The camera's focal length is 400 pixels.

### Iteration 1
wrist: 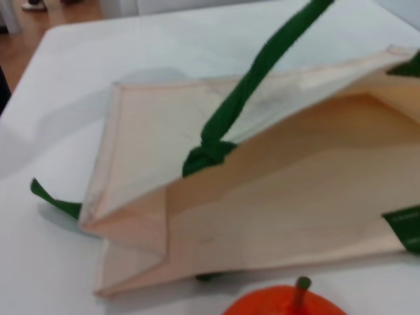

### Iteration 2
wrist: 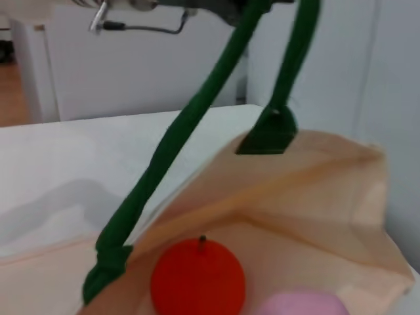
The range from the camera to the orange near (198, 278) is 14.3 in.
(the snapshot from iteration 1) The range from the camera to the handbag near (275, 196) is 12.9 in.
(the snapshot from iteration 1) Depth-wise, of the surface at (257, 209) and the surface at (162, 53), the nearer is the surface at (257, 209).
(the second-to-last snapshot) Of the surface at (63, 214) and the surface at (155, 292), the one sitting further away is the surface at (63, 214).
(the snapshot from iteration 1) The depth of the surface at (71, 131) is 17.1 in.
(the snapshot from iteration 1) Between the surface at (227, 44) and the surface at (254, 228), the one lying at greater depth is the surface at (227, 44).
